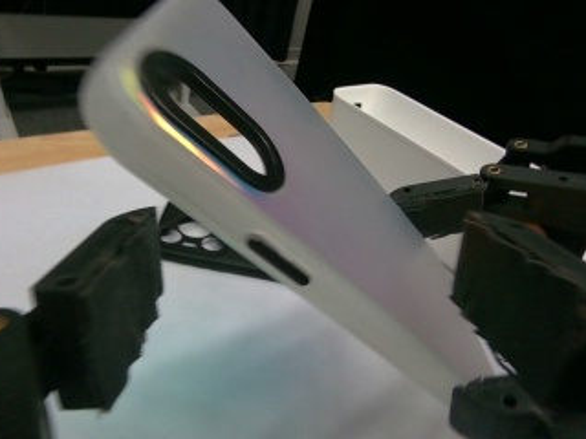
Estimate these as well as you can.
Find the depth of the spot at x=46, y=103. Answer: About 166.6 centimeters
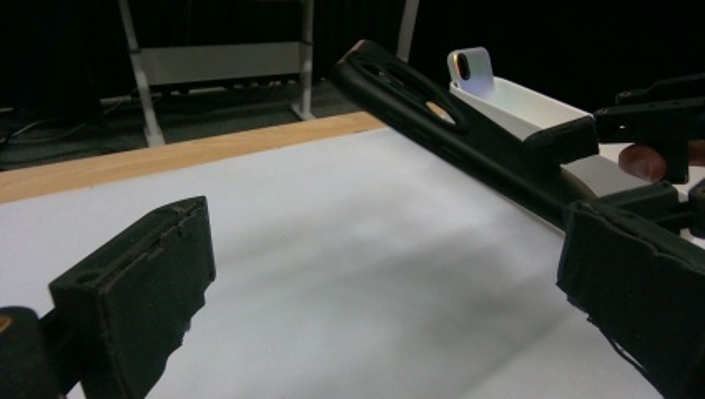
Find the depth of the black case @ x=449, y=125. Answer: About 14.9 centimeters
